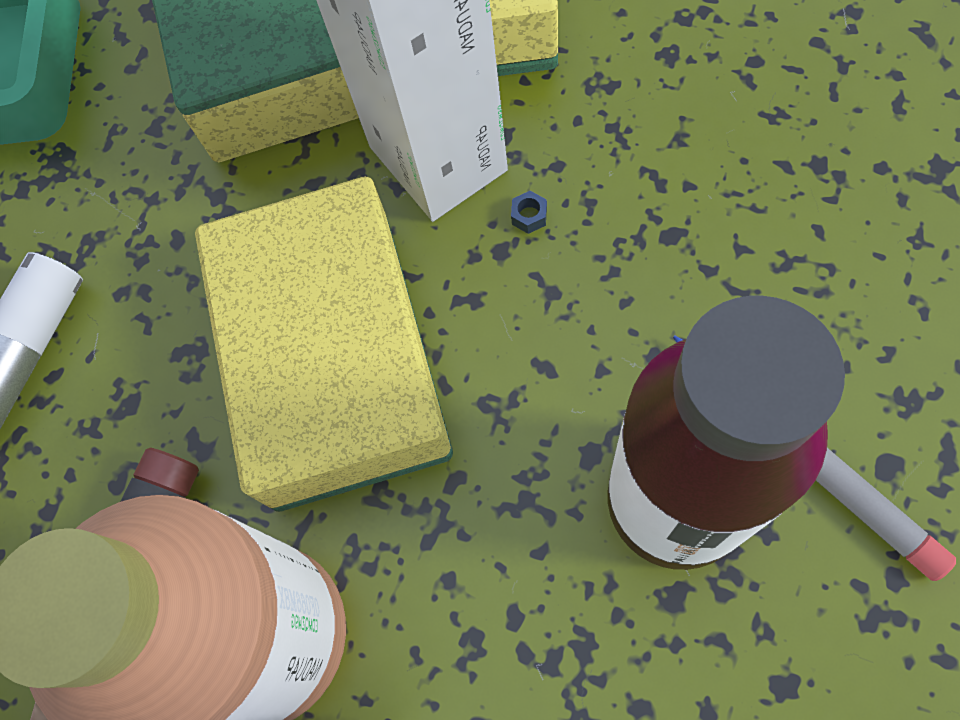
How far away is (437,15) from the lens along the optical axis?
0.236 metres

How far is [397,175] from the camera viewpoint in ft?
1.065

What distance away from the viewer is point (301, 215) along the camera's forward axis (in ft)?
0.956

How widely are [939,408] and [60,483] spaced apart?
0.303 meters

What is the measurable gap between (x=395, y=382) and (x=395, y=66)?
95 mm

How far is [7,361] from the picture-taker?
29.9cm

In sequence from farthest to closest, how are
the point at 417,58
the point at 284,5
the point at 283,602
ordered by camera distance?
the point at 284,5 > the point at 417,58 > the point at 283,602

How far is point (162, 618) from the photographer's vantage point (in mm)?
177

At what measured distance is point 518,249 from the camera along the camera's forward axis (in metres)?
0.315

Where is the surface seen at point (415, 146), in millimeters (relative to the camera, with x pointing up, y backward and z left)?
(70, -278, 21)

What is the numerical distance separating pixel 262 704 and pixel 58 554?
2.93 inches

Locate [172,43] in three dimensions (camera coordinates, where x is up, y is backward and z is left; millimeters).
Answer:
(119, -317, 116)

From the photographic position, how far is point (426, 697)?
0.263 metres

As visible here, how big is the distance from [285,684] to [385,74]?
173mm

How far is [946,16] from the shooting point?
1.097 feet

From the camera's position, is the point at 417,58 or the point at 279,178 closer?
the point at 417,58

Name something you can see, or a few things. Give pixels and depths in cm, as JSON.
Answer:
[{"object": "sponge", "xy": [318, 347], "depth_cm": 27.3}, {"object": "bottle", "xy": [724, 431], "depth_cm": 15.6}]

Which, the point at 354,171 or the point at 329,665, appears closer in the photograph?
the point at 329,665
